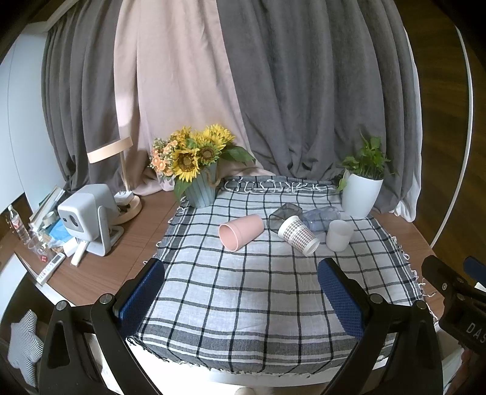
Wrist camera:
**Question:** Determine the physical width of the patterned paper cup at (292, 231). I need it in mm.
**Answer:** roughly 59 millimeters

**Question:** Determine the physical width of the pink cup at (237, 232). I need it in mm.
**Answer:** roughly 65 millimeters

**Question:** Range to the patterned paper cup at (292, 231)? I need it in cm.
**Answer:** roughly 43.6 centimeters

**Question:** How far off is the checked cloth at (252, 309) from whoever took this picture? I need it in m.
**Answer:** roughly 0.323 meters

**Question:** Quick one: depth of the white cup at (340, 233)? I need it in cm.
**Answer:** roughly 40.2 centimeters

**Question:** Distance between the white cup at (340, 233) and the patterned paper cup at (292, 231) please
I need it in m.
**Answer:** roughly 0.119 meters

